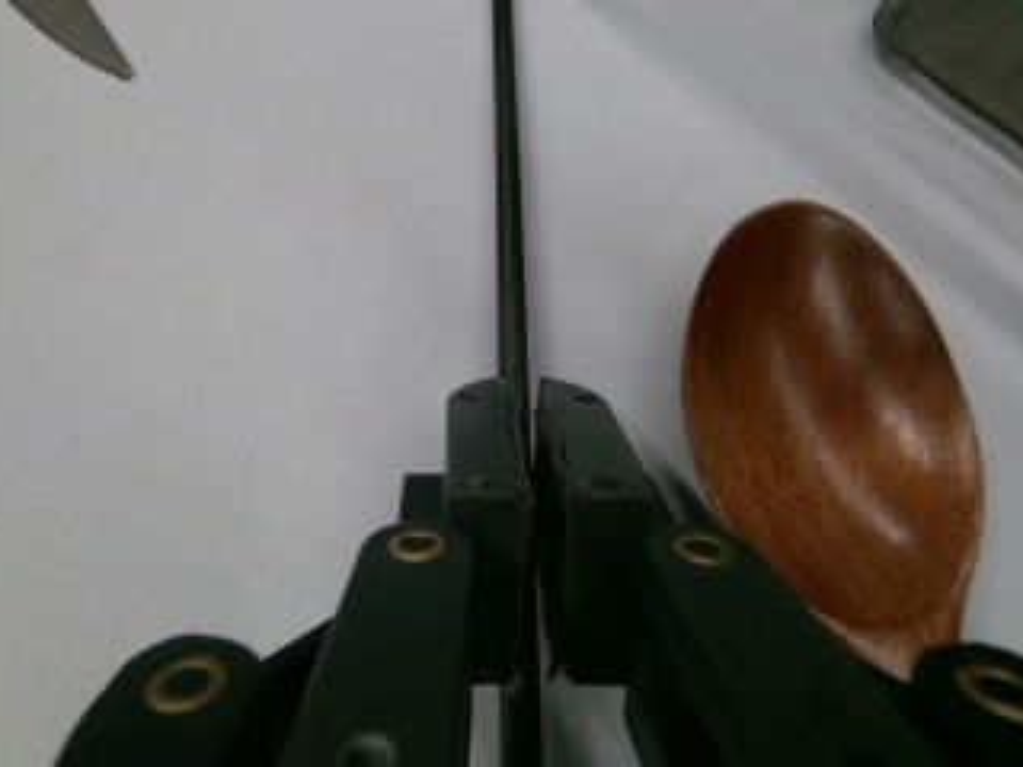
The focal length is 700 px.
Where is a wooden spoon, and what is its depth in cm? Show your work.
Pixel: (829, 423)
Edge pixels: (708, 493), (960, 392)
Span in pixels = √((960 − 708)² + (493 − 392)²) = 271 px
Actual span ≈ 3.9 cm
Depth = focal length × actual span ÷ span in pixels = 700 × 3.9 ÷ 271 = 10.1 cm
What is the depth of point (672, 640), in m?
0.061
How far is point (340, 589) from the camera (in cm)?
11.2
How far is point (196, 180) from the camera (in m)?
0.148
